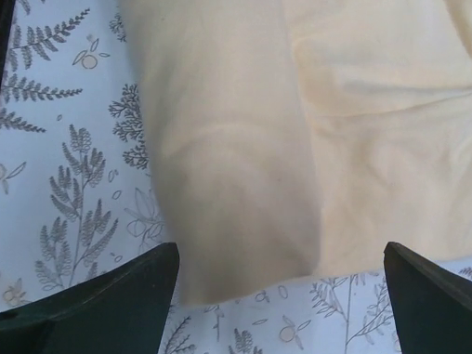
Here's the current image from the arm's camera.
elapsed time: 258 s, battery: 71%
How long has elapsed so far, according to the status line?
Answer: 258 seconds
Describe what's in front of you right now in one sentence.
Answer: A pale yellow cloth, partly folded over, lies on a white surface printed with grey leaves and plants, with two dark gripper fingers reaching in from the lower edge.
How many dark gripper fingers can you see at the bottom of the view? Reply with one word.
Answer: Two
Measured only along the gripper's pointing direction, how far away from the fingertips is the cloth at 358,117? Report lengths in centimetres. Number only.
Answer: 9.4
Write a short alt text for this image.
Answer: Gripper fingers beside a folded pale yellow cloth on a botanical-print surface.
